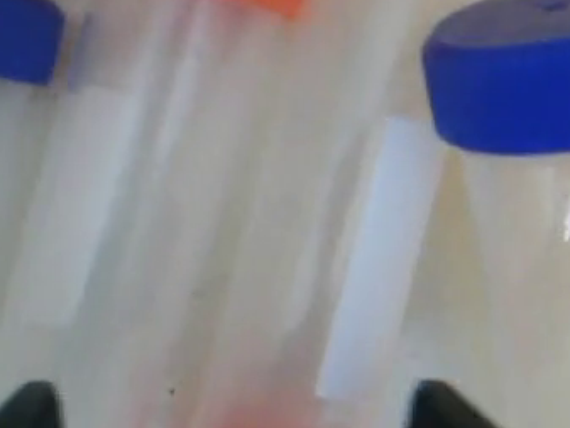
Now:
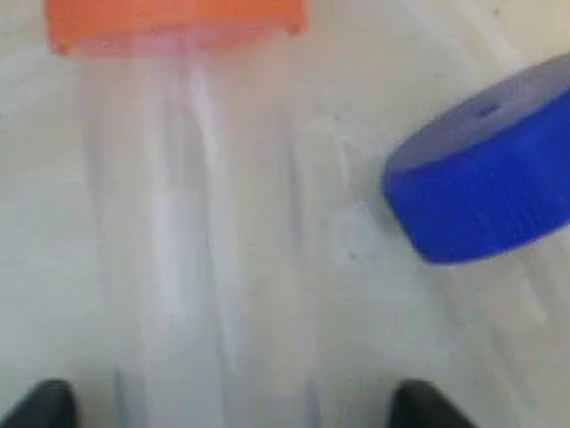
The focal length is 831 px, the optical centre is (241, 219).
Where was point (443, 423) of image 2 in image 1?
on the gripper
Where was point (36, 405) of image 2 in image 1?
on the gripper
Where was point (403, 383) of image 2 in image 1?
on the gripper
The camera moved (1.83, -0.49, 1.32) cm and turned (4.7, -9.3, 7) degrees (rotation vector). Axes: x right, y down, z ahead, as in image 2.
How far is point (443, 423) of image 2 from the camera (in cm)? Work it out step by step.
Same point in image 1: it moves with the camera, so can't triangulate
Depth: about 10.3 cm
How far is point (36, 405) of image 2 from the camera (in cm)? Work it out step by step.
Same point in image 1: it moves with the camera, so can't triangulate
Depth: about 10.5 cm
